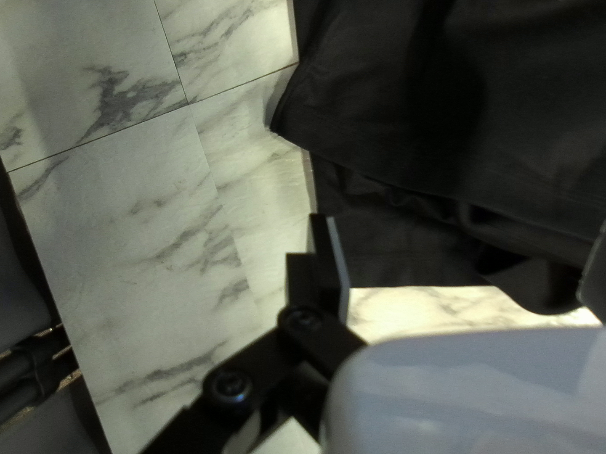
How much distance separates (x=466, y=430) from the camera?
6.3cm

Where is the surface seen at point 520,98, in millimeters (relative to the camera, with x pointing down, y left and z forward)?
(-71, -119, 261)

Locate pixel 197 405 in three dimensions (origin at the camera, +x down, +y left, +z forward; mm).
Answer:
(37, 22, 91)

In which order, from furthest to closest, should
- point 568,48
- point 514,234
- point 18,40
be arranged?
point 18,40 → point 514,234 → point 568,48

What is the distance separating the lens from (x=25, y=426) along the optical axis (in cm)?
31.7

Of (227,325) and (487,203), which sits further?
(227,325)

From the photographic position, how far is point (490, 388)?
2.74 inches

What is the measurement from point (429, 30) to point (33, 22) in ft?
0.910

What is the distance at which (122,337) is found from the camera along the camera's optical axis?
0.343 meters

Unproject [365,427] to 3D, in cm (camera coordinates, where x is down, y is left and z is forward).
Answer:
(2.9, -0.9, 6.5)

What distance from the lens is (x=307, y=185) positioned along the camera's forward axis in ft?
1.044

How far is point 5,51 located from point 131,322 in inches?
8.81

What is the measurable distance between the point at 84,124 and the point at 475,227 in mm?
280

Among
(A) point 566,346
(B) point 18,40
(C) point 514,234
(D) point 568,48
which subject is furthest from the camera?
(B) point 18,40

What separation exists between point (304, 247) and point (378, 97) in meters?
0.111

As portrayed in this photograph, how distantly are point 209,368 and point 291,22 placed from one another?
0.255 meters

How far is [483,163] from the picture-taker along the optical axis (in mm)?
273

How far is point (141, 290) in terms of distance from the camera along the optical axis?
1.108 ft

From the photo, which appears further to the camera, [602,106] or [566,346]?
[602,106]

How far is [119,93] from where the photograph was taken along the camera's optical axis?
0.323 meters

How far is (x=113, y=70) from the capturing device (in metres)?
0.321

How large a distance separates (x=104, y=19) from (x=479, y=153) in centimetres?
26.9
